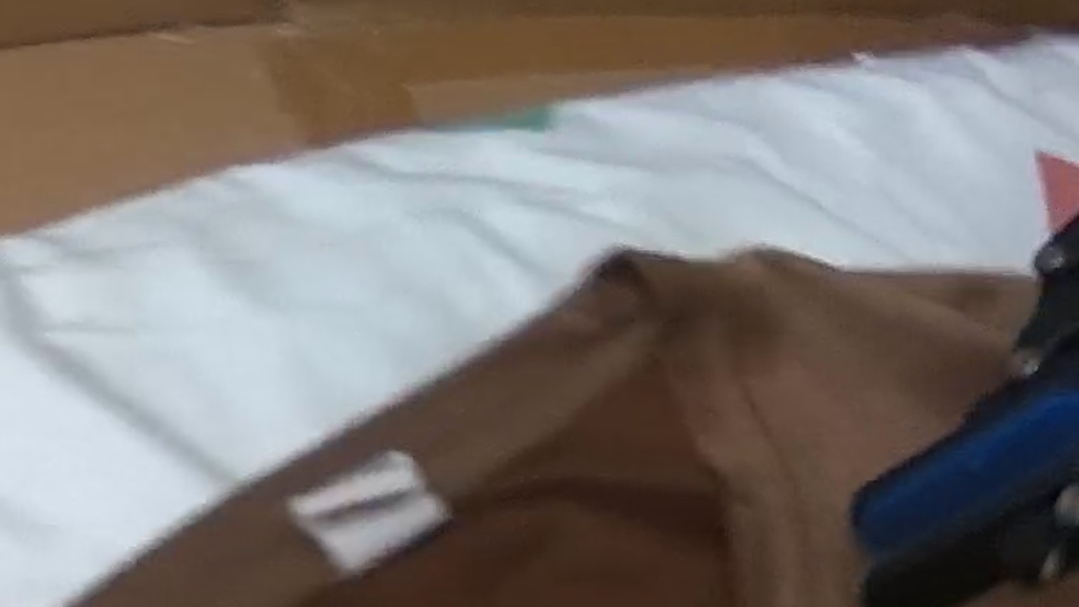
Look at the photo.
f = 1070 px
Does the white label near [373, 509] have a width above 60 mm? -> no
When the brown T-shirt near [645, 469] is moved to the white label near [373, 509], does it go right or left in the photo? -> left
